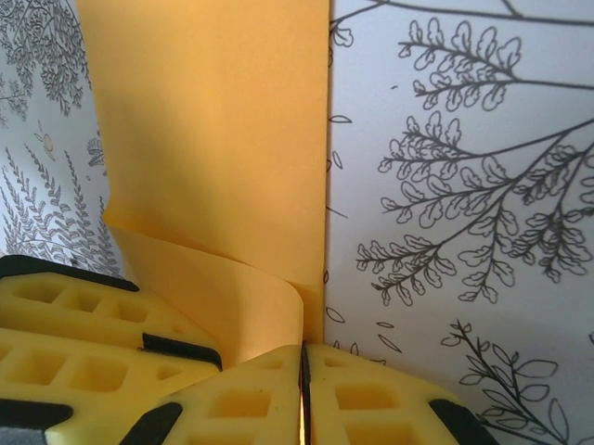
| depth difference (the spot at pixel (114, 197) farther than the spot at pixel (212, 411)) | 7 cm |
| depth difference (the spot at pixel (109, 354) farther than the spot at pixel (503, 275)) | 2 cm |
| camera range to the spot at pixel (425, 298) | 7 cm |
